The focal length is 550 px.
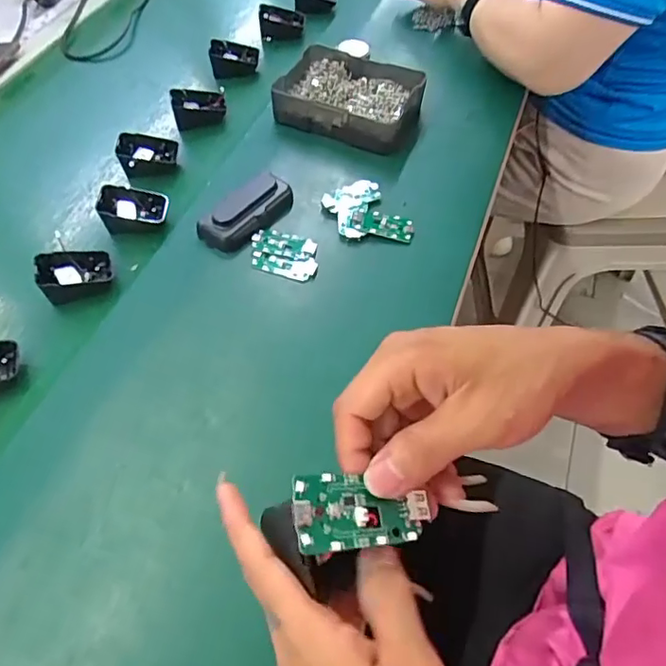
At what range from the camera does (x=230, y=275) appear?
52.6 centimetres

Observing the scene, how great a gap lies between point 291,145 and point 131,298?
270 mm

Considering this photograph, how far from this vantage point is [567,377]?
0.898ft

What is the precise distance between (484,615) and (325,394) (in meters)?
0.25

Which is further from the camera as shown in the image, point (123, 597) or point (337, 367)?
point (337, 367)

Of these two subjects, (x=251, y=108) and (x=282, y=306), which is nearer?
(x=282, y=306)

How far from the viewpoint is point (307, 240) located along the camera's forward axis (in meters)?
0.55

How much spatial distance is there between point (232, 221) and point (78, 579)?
12.95 inches

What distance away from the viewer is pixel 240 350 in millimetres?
487

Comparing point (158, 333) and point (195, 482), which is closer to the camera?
point (195, 482)

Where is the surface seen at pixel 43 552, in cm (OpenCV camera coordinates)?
(-20.6, 15.4, 39.0)

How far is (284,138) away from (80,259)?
0.28 m

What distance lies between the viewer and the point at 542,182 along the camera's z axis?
834 millimetres

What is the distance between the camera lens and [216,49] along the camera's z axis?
0.70 metres

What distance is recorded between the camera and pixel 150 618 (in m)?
0.38

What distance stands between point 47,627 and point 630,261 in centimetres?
93.0

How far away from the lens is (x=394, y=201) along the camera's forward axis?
23.02 inches

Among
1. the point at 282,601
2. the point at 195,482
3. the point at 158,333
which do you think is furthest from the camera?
the point at 158,333

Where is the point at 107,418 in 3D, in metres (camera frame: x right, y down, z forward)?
(-0.188, 0.070, 0.449)

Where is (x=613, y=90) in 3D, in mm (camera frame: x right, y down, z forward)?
(358, -315, 711)

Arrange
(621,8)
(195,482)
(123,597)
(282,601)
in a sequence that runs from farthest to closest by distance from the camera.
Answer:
(621,8) → (195,482) → (123,597) → (282,601)

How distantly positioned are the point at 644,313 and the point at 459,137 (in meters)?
0.96

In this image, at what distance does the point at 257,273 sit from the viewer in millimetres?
531
